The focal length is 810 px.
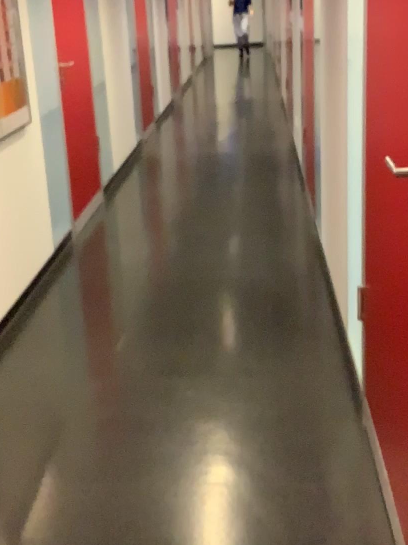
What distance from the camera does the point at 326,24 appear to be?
11.9 feet

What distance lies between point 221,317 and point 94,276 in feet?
3.03

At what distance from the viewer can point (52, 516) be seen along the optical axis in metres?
2.36

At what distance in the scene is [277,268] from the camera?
430 centimetres

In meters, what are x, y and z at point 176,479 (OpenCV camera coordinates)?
(-0.08, 0.63, 2.51)

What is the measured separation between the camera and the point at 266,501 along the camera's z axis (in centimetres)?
238

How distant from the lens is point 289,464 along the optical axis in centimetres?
256

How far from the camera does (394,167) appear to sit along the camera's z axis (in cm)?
211

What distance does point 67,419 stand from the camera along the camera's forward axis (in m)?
2.90

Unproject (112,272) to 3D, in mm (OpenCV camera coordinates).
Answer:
(-495, -1, 4374)

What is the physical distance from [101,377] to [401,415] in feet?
4.40

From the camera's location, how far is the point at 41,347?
137 inches

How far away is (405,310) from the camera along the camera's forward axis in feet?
7.10

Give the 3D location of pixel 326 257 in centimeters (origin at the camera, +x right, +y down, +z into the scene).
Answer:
(63, -8, 419)
